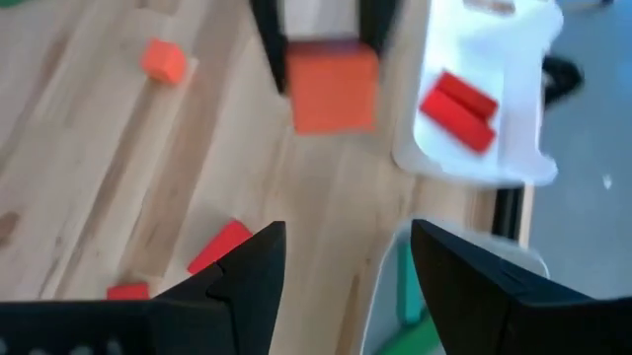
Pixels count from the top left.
Q: Would pushing the red oblong block seen at column 459, row 90 to the right, as seen from the camera, move it toward the crimson red block seen at column 233, row 235?
A: no
Q: A list sorted from nearest to farthest from the camera puts the red oblong block seen at column 459, row 90 before the orange-red block seen at column 332, row 67. Is that order correct or wrong?
A: wrong
Q: In a pixel editor, which arrow, right or left, would you hold to drag a marker placed on the crimson red block seen at column 233, row 235 over to the orange-red block seen at column 332, row 67?
A: right
Q: Which direction, left or right, is a sideways-moving arm going if it passes over the red oblong block seen at column 459, row 90 before the orange-red block seen at column 332, row 67?
A: left
